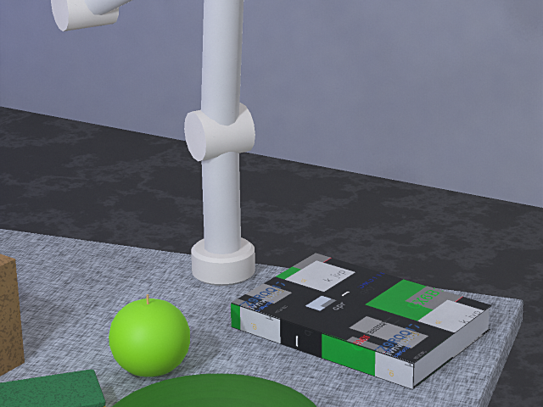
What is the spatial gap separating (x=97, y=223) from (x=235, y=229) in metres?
2.401

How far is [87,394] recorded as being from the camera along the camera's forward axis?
1377 millimetres

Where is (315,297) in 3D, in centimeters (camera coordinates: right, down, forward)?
(4.8, 10.3, 157.5)

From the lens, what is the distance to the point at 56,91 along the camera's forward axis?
483.7 cm

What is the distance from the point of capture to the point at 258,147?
14.785ft

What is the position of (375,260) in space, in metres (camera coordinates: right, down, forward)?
(0.273, 0.150, 3.773)

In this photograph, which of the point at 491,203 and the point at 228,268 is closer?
the point at 228,268

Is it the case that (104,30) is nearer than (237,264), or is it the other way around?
(237,264)

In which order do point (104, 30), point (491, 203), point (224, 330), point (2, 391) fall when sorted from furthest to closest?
1. point (104, 30)
2. point (491, 203)
3. point (224, 330)
4. point (2, 391)

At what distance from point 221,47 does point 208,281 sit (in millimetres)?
284

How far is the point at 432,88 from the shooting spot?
4.133 metres

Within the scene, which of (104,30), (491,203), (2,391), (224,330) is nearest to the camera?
(2,391)

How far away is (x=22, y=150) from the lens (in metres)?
4.577

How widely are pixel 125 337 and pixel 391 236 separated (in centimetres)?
251.8

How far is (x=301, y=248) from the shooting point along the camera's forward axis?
3.849 m

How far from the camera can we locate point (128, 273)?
1708 millimetres

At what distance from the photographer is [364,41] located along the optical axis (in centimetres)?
418.9

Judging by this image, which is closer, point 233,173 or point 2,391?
point 2,391

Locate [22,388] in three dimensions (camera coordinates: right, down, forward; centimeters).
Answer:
(-24.0, 17.9, 138.9)

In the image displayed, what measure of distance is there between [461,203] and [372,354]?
2.698 m

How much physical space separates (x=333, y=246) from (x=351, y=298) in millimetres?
2290

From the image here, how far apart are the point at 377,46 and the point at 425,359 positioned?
2787mm

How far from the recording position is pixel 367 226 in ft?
13.055
